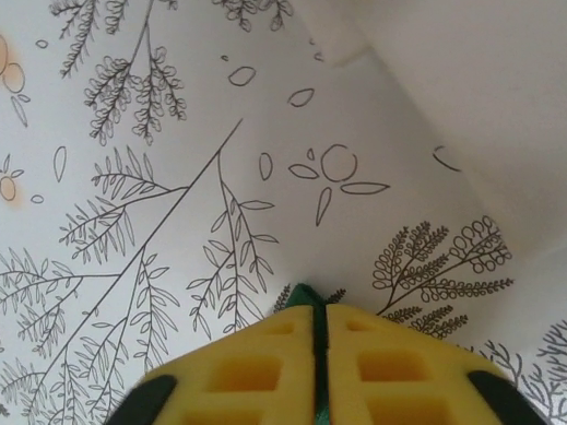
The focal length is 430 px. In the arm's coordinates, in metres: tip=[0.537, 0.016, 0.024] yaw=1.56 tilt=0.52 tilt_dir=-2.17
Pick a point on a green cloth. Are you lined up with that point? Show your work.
Green cloth: pixel (303, 294)
Going straight down, the gripper lands at: (329, 313)
Offset right in the picture ≈ -0.006 m
Offset up in the picture ≈ 0.005 m
Picture right, in the arm's axes = (cos(yaw), sin(yaw)) = (cos(1.56), sin(1.56)) = (0.011, 1.000)
Picture up, in the arm's axes = (-sin(yaw), cos(yaw)) = (-1.000, 0.011)
Move = offset right × picture right + offset up × picture up = -0.006 × (0.011, 1.000) + 0.005 × (-1.000, 0.011) = (-0.005, -0.006) m
Goal = tip + move = (0.537, 0.016) + (-0.005, -0.006) = (0.532, 0.010) m
Length of the move = √((-0.005)² + (-0.006)²) = 0.008 m
Lined up (within 0.02 m)? 0.008 < 0.02, so yes
